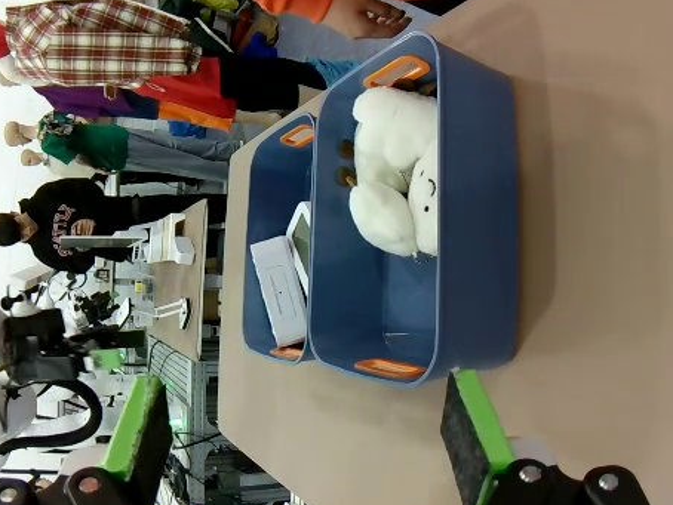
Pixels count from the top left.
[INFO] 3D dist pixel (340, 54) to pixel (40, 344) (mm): 2273
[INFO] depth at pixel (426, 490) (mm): 491
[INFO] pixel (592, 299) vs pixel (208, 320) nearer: pixel (592, 299)
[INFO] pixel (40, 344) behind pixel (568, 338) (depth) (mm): 196
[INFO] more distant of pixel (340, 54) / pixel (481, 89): pixel (340, 54)
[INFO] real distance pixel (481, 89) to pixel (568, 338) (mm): 202
